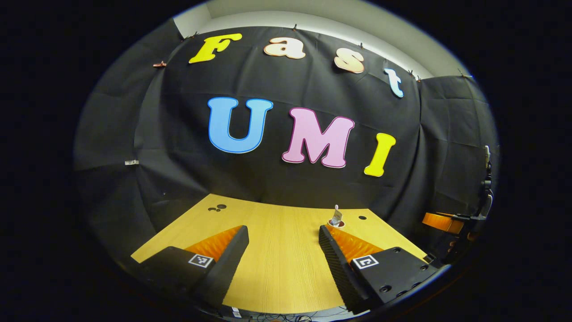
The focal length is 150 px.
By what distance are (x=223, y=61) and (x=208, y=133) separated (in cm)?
47.4

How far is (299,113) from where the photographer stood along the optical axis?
2.141ft

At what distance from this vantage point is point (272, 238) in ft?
1.719

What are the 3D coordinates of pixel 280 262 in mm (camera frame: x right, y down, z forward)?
(-17, 386, 381)

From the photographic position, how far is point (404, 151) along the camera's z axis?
2.348 ft

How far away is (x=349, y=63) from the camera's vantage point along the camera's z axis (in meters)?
0.558

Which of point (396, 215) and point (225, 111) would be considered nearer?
point (225, 111)

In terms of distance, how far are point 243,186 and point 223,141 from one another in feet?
1.038

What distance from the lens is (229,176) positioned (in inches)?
30.18

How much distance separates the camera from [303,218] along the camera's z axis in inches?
29.05

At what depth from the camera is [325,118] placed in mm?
667

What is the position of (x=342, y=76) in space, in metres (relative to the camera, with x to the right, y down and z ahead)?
(0.313, -0.533, 0.597)

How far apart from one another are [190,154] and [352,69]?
1.075m

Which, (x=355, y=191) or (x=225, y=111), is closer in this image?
(x=225, y=111)

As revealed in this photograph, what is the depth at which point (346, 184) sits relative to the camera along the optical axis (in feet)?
2.571

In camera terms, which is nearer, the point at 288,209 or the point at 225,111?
the point at 225,111

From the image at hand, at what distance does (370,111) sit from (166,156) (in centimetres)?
122.7

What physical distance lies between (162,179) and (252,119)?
697mm

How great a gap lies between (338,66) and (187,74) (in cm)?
86.2

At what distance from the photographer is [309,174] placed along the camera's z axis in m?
0.757

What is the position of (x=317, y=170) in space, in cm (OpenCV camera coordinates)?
(17.3, 4.2, 75.0)
